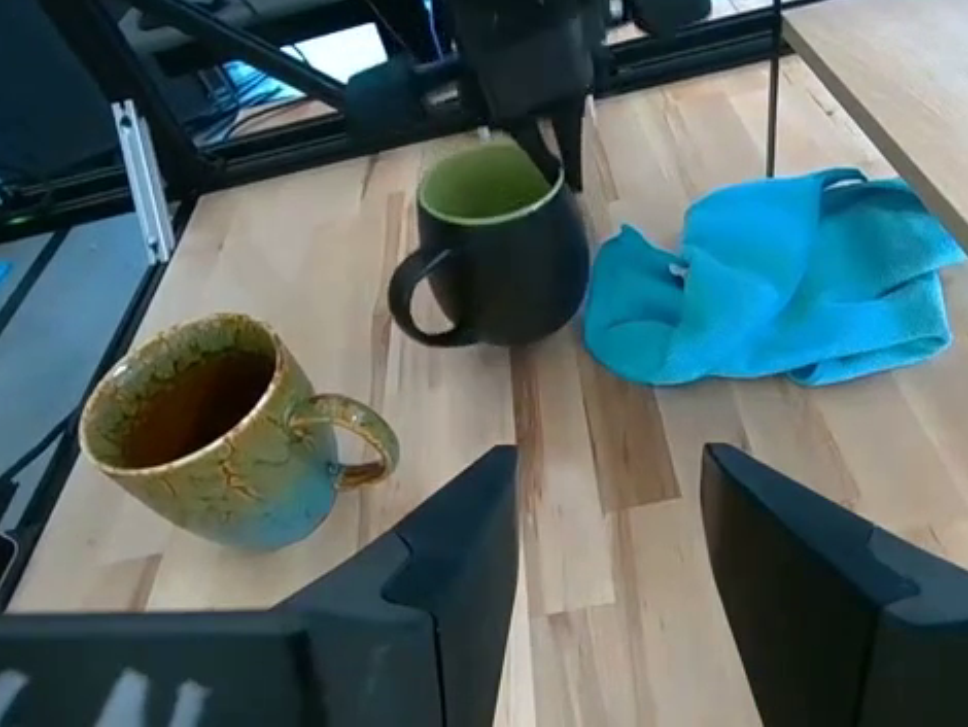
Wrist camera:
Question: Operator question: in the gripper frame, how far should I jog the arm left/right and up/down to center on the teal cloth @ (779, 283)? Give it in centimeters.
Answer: Right by 12.7 centimetres, then down by 4.6 centimetres

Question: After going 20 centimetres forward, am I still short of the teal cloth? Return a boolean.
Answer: True

